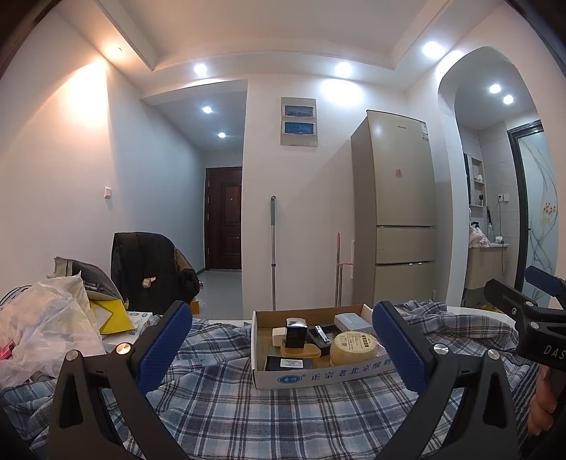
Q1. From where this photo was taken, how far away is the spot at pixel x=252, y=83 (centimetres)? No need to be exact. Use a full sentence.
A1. The camera is separated from the spot at pixel x=252, y=83 by 169 centimetres.

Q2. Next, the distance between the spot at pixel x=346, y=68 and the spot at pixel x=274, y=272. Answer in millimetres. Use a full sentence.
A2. As the crow flies, the spot at pixel x=346, y=68 to the spot at pixel x=274, y=272 is 2016 millimetres.

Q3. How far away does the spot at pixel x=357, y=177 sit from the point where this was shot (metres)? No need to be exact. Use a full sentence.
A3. The estimated depth of the spot at pixel x=357, y=177 from the camera is 1.60 metres.

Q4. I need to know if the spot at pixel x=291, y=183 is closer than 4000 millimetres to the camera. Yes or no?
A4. yes

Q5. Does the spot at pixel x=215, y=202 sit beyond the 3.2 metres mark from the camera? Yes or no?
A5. yes

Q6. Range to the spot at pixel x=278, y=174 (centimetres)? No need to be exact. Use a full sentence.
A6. Looking through the camera, the spot at pixel x=278, y=174 is about 174 centimetres away.

